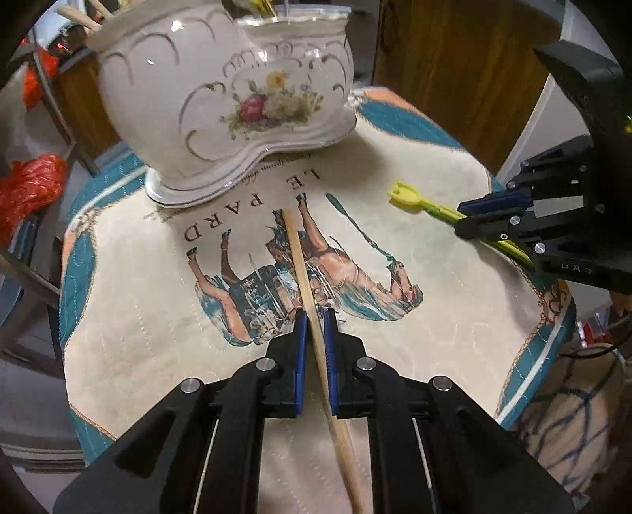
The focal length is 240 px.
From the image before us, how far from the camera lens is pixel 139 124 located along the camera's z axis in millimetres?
88

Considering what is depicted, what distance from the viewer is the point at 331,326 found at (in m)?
0.10

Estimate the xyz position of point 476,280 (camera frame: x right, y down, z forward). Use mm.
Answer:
(110, 14, 137)

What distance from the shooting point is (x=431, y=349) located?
11.9 centimetres

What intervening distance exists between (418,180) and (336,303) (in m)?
0.12

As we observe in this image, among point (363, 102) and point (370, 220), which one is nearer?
point (370, 220)

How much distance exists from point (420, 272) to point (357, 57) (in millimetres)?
687

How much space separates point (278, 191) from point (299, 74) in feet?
0.28

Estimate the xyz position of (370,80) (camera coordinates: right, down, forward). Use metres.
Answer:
(0.160, -0.499, 0.530)

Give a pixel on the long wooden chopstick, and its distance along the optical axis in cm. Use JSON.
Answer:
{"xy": [302, 269], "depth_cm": 14.1}

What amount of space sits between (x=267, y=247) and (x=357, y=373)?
3.84 inches

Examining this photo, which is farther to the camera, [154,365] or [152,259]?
[152,259]

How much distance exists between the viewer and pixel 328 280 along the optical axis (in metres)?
0.14

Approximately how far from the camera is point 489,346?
0.12 metres

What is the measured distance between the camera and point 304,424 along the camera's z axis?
0.10 meters

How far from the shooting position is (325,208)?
165 mm

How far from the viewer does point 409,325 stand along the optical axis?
126 mm

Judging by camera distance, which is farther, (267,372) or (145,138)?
(145,138)
